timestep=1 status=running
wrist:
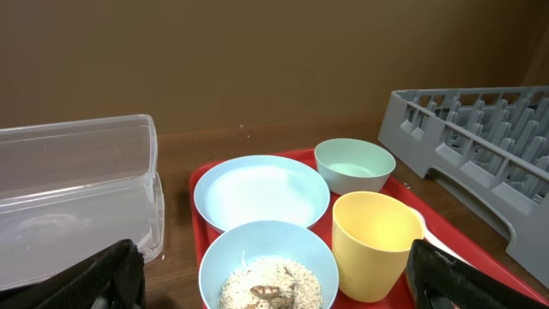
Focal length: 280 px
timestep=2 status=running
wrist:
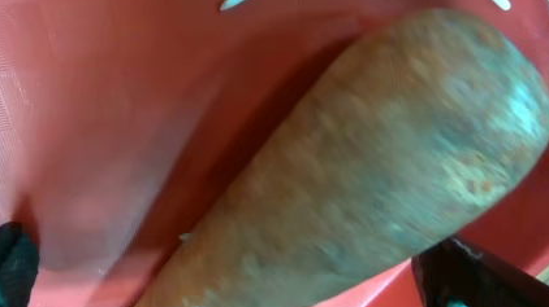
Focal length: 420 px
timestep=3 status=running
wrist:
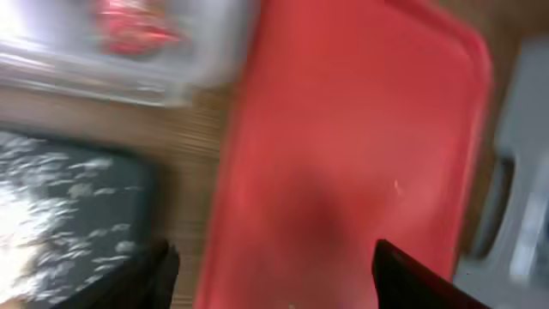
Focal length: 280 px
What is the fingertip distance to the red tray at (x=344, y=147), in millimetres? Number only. 200
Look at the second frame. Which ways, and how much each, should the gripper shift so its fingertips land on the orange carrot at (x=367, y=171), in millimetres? 25 to the right; 29 up; 12 back
